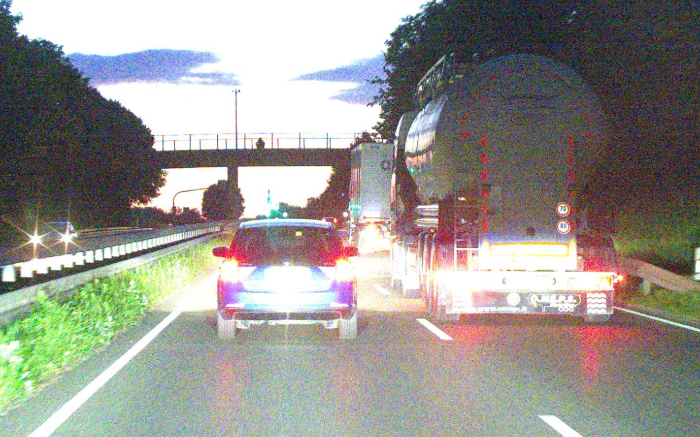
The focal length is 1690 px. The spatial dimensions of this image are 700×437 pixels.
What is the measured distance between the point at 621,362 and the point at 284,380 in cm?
408

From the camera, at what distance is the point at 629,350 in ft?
62.2

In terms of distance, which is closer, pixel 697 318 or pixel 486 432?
pixel 486 432

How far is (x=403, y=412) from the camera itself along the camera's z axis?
12934 millimetres

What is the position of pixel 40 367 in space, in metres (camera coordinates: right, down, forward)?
(-2.57, 1.23, 13.93)

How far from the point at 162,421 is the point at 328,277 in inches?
259

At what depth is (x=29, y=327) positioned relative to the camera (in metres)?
15.7

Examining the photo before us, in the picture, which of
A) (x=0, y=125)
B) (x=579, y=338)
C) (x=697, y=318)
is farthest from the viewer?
(x=0, y=125)

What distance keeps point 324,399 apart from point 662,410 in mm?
2725

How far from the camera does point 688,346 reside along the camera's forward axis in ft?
65.0

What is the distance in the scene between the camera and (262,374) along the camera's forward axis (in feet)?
51.9

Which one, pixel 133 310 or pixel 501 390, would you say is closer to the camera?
pixel 501 390

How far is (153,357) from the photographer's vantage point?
17731mm

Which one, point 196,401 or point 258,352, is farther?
point 258,352

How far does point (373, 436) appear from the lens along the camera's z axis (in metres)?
11.5

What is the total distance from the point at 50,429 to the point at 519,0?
49.9 metres

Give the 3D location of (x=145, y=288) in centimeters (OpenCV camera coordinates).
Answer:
(-296, 100, 2432)

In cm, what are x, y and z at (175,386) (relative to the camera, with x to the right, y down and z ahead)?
(-155, 147, 1488)

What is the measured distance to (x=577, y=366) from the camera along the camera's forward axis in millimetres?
16922

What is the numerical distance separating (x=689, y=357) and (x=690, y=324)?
214 inches

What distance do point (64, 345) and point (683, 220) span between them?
30.8 metres

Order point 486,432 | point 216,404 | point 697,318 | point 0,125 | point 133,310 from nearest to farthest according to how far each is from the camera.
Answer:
point 486,432
point 216,404
point 133,310
point 697,318
point 0,125

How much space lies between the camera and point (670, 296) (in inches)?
1138
